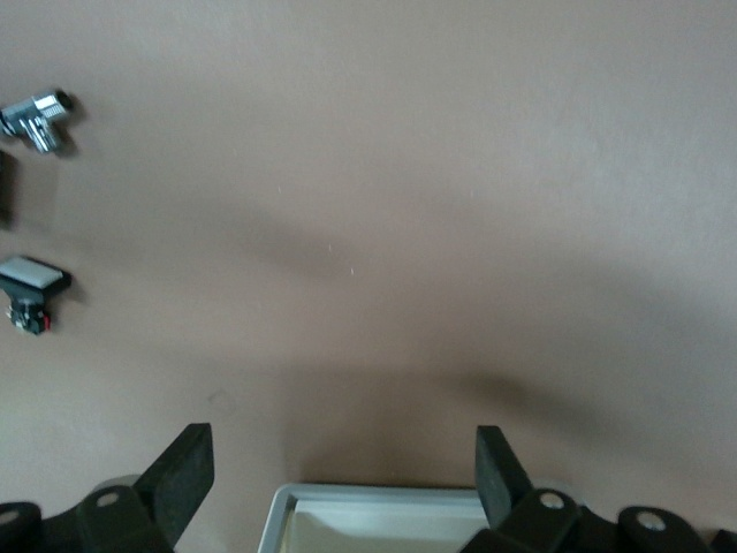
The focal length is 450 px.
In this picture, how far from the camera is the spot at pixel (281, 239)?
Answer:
355 mm
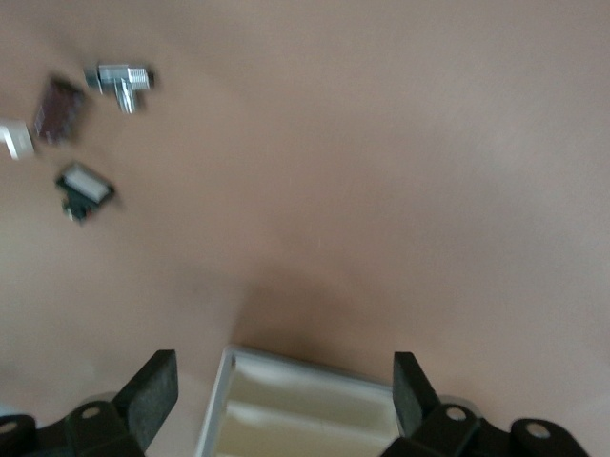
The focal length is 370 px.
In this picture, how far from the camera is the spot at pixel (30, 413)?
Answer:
669 mm
